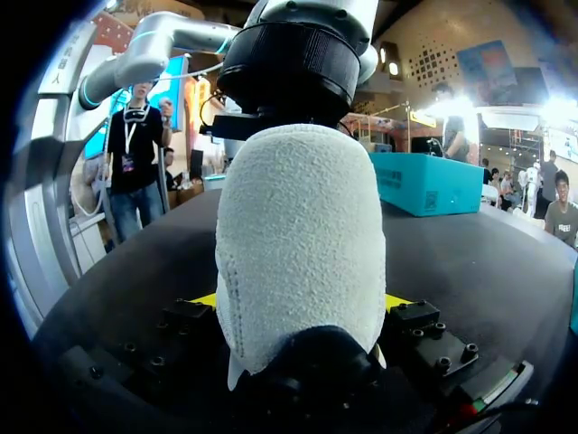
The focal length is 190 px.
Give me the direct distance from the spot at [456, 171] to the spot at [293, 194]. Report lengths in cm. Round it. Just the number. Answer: 49
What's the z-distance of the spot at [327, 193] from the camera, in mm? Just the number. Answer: 61
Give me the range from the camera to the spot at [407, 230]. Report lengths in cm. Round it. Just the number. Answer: 31
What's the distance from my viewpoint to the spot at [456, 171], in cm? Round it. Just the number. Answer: 34
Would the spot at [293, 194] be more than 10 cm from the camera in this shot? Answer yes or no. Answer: no
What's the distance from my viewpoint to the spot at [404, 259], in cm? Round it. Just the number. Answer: 22
